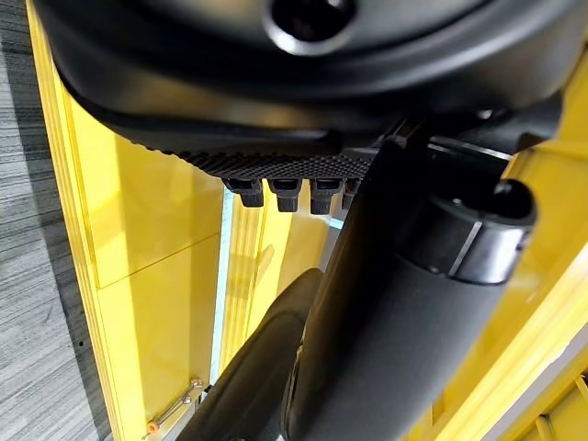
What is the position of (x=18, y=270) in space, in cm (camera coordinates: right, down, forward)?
(-67.4, 8.2, 63.5)

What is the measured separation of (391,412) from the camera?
7.2 cm

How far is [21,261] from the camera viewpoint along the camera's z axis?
2.080 ft

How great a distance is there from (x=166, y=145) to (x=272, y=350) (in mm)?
94

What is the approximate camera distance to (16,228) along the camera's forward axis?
1.986 feet

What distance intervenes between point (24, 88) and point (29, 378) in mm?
740

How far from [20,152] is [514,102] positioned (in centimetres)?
83.0

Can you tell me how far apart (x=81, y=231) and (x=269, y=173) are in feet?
2.018

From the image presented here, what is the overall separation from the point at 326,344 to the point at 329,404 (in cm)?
1.8

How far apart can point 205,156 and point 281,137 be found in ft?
0.110

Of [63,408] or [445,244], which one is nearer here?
[445,244]

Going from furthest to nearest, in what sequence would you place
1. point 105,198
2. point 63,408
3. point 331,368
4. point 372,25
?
point 63,408, point 105,198, point 331,368, point 372,25

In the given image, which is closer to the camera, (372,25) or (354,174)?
(372,25)

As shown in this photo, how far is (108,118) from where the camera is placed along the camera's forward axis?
64mm

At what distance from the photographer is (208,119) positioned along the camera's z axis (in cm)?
6.1

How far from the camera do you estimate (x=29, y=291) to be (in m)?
0.673

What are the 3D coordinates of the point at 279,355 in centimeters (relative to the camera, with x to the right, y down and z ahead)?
(-1.3, 5.3, 12.3)

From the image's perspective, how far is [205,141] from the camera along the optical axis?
0.068 meters

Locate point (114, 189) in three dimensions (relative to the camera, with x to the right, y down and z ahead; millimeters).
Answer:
(-399, -92, 569)

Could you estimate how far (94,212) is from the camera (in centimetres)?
55.1

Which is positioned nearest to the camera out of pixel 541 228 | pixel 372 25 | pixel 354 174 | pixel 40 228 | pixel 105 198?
pixel 372 25

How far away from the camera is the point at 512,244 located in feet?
0.167

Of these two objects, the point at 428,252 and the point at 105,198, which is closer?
the point at 428,252
